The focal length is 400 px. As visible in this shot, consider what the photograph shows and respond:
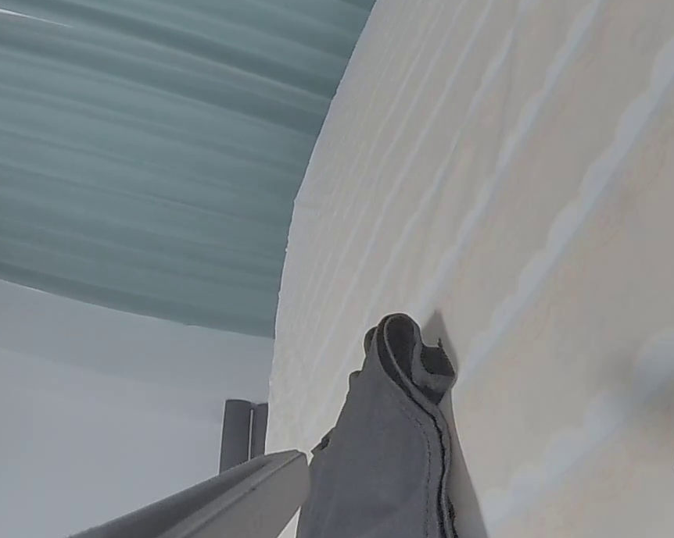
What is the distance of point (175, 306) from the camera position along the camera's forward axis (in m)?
2.510

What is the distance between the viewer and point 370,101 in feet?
2.162

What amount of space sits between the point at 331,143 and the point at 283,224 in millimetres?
1131

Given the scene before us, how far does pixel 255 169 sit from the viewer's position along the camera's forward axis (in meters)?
1.893

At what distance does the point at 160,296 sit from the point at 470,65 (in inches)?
96.94

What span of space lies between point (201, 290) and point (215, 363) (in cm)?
44.2

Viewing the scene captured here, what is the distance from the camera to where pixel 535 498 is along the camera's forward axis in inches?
5.30

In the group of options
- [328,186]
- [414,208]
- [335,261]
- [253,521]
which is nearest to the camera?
[253,521]

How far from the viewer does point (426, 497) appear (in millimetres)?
202

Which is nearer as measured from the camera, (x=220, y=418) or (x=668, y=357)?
(x=668, y=357)

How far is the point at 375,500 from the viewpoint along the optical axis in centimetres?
25.2

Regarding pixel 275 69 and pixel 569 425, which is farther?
pixel 275 69

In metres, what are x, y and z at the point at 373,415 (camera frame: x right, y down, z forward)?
(0.021, 0.099, 0.273)

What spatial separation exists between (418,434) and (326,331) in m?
0.350

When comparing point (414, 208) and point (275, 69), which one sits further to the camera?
point (275, 69)

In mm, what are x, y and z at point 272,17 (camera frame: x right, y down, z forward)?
(-294, -920, 1421)

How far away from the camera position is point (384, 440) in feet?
0.834

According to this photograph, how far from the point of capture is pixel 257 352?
2643 millimetres

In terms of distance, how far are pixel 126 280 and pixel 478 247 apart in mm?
2504

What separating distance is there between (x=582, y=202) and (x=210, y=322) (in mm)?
2652

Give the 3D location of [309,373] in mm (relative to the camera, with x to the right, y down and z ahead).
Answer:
(-46, 159, 633)

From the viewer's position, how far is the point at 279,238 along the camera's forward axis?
2175 mm

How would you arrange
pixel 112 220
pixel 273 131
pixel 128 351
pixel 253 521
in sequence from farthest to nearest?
1. pixel 128 351
2. pixel 112 220
3. pixel 273 131
4. pixel 253 521
